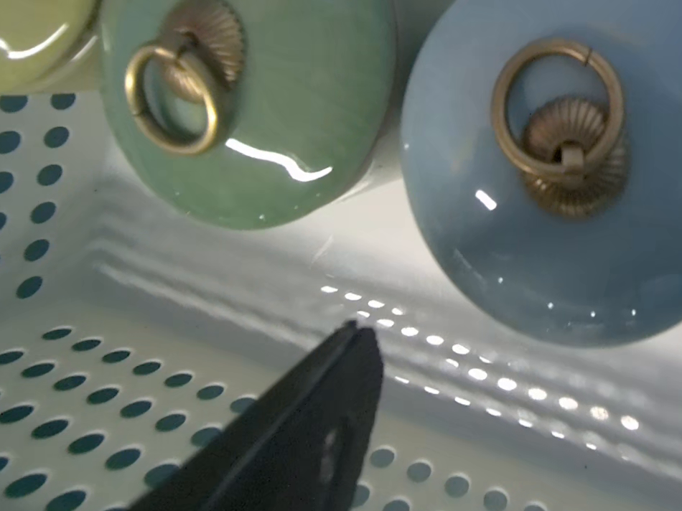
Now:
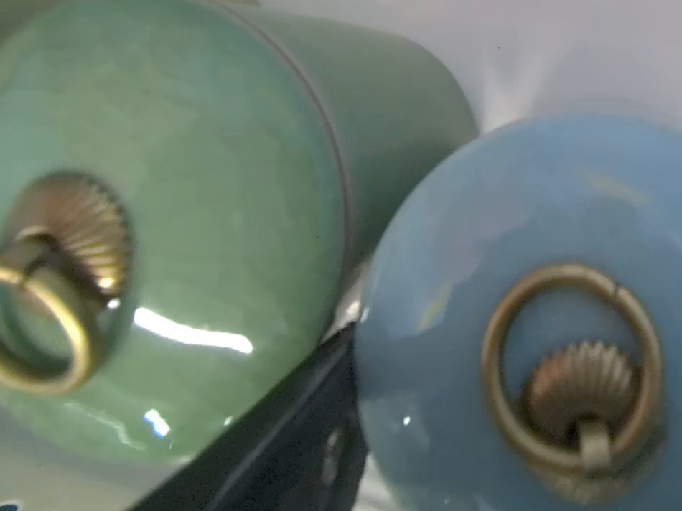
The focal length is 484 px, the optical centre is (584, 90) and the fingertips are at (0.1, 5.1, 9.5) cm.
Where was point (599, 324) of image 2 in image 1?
[579, 84]
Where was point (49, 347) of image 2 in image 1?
[185, 123]
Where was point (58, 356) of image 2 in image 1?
[191, 131]
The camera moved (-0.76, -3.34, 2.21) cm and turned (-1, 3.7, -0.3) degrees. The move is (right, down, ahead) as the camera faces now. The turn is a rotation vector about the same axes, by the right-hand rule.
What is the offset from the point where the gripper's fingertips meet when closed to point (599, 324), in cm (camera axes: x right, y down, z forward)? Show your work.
In image 1: (579, 84)
Lens distortion: small
With the camera's turn undone = (579, 84) rotated by (1, -3.7, 0.3) degrees = (548, 75)
Shift in y = 75 − 324 = -249 px
Pixels from centre = 75 − 90 = -15 px
Depth = (focal length × move down − pixels from centre × move ahead) / shift = (484 × (-3.34) − (-15) × 2.21) / (-249) = (-1616.56 − (-33.15)) / (-249) = -1583.41 / (-249) = 6.4 cm
Right of the camera ≈ 0.2 cm
Down from the camera ≈ 2.9 cm
From the fingertips = (right, down, depth) − fingertips = (0.2, 2.9, 6.4) − (0.1, 5.1, 9.5) = (0.1, -2.2, -3.1) cm
Between the fingers? no
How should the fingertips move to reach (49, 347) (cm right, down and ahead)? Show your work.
In image 1: (185, 123)
Lens distortion: small
With the camera's turn undone = (185, 123) rotated by (1, -3.7, 0.3) degrees = (130, 114)
Shift in y = 114 − 347 = -233 px
Pixels from centre = 114 − 90 = 24 px
Depth = (focal length × move down − pixels from centre × move ahead) / shift = (484 × (-3.34) − 24 × 2.21) / (-233) = (-1616.56 − 53.04) / (-233) = -1669.6 / (-233) = 7.2 cm
Right of the camera ≈ -8.0 cm
Down from the camera ≈ 3.6 cm
From the fingertips = (right, down, depth) − fingertips = (-8.0, 3.6, 7.2) − (0.1, 5.1, 9.5) = (-8.1, -1.5, -2.3) cm
Between the fingers? no
